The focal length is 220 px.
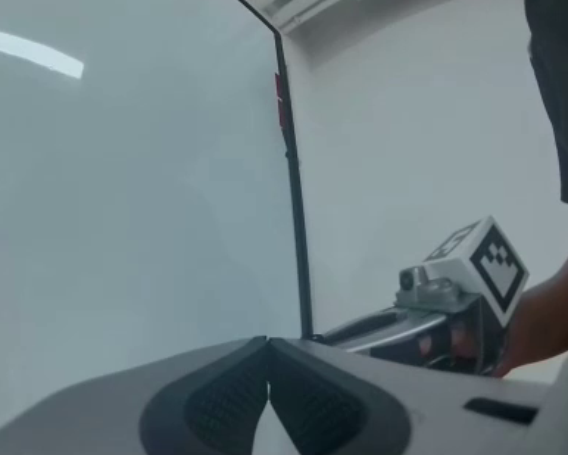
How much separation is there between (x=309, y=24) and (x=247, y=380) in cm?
216.3

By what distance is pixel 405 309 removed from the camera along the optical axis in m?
0.183

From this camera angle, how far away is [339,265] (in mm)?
961

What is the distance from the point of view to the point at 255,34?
88.9 centimetres

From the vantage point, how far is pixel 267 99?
2.738 feet

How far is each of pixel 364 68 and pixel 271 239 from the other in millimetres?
1132

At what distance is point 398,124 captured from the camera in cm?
92.5

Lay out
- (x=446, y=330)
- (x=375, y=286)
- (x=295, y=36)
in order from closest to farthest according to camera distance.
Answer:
(x=446, y=330), (x=375, y=286), (x=295, y=36)

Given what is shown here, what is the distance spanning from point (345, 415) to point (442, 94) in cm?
123.1

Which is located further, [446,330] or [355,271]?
[355,271]

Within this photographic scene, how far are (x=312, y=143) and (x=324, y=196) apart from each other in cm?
27.3

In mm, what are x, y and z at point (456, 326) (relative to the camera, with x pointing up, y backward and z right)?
(-69, -129, 123)

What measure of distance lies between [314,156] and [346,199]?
25.2 centimetres

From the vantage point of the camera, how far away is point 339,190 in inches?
40.70

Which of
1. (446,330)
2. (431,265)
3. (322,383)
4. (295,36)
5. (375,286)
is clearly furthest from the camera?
(295,36)

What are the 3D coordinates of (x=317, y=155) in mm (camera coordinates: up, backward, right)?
(353, -1055, 164)

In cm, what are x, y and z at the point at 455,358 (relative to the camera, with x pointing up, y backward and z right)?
(-9.5, -12.7, 12.7)

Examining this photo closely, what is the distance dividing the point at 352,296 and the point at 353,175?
54.4cm

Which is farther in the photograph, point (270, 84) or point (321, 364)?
point (270, 84)

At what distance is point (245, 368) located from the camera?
8.5 cm

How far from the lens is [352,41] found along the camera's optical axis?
45.33 inches

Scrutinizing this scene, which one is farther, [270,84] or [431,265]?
[270,84]

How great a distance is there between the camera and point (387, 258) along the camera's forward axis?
2.802ft
